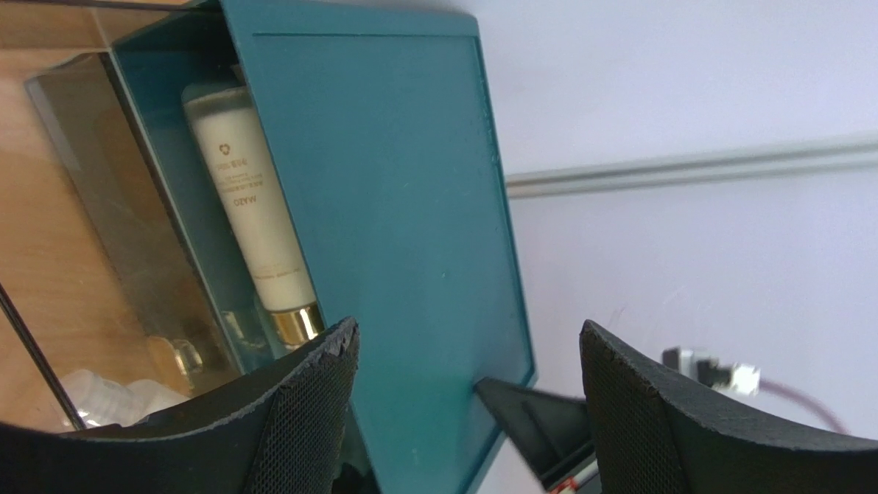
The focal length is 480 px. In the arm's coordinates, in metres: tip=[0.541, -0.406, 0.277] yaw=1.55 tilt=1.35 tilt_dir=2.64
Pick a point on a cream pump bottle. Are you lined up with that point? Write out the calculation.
Cream pump bottle: at (219, 111)
Spot straight below the gripper: (53, 333)
Gap right in the image ~ -0.016 m (measured in the arm's xy plane; from this camera angle, the point appears right of the landing spot)
Gap up in the image ~ 0.091 m
Image right, in the arm's axes = (cos(yaw), sin(yaw)) = (cos(1.55), sin(1.55)) = (0.021, 1.000)
Image up, in the arm's axes = (-sin(yaw), cos(yaw)) = (-1.000, 0.021)
Move = gap right * image right + gap up * image up = -0.016 * (0.021, 1.000) + 0.091 * (-1.000, 0.021) = (-0.091, -0.014) m
Goal = tip + move = (0.541, -0.406) + (-0.091, -0.014) = (0.450, -0.420) m
Distance to move = sqrt((-0.091)**2 + (-0.014)**2) = 0.092 m
Lined up (within 0.02 m)? 0.092 >= 0.02, so no
